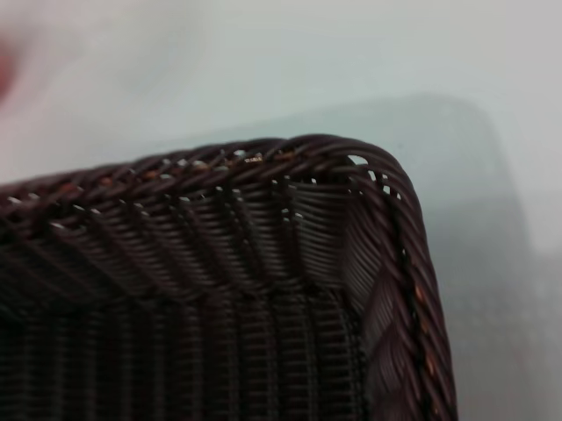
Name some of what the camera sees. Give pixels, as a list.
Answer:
- basket (219, 162)

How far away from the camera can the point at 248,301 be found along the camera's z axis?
0.324m

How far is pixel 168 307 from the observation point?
33.6 cm

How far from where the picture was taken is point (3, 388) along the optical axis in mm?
346

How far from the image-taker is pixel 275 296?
0.321m
